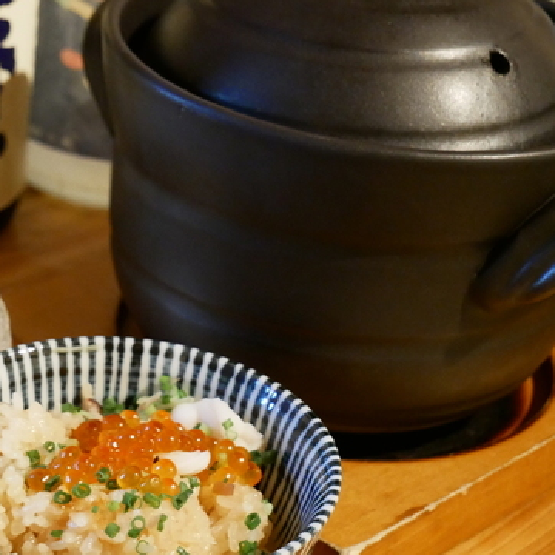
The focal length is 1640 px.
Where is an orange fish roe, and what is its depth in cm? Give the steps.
Pixel: (141, 454)
Edge pixels: (36, 466), (258, 466)
Size in pixels = 258 − 36 = 222 px
Actual size ≈ 6.3 cm
Distance = focal length × actual size ÷ size in pixels = 1640 × 6.3 ÷ 222 = 46.5 cm
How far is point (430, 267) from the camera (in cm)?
48.7
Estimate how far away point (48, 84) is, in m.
0.680
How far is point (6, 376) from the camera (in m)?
0.503
